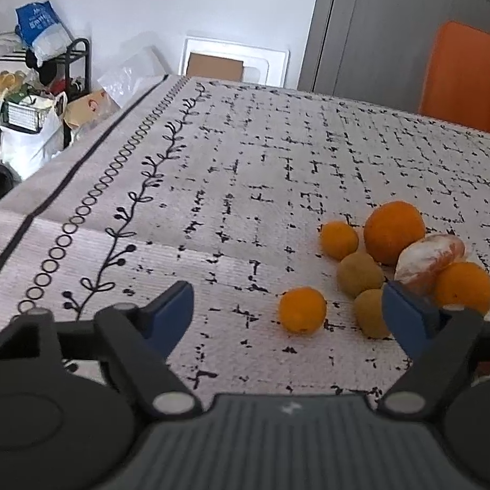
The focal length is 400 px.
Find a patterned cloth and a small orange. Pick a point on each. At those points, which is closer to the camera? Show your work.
Patterned cloth: pixel (213, 185), depth ≈ 29.5 cm
Small orange: pixel (301, 307), depth ≈ 19.3 cm
Compare the depths: 19.3 < 29.5
Closer: small orange
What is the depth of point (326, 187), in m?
0.324
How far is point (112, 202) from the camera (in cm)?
25.3
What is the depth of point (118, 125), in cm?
35.6
